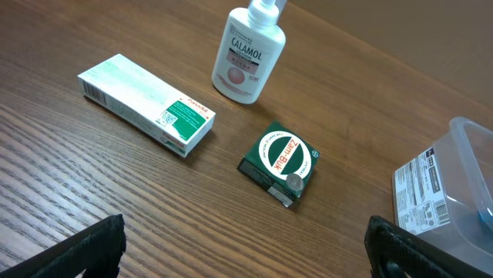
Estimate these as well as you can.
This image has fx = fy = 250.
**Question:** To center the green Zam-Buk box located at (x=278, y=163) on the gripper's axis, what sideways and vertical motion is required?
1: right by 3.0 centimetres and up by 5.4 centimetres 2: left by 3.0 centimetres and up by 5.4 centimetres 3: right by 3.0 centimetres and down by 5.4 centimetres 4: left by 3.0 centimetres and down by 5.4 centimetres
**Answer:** 3

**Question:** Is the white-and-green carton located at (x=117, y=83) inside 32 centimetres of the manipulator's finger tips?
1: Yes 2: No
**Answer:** 1

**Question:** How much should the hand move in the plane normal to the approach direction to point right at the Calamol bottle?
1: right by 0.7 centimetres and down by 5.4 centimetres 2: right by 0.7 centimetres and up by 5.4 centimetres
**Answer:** 2

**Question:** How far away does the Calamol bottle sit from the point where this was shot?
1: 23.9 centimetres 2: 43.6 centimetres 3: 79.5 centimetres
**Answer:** 1

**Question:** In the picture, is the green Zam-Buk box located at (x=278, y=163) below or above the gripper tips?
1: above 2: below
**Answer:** 1

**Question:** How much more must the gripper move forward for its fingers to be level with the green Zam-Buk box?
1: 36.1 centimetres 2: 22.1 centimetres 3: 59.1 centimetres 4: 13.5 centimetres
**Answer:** 4

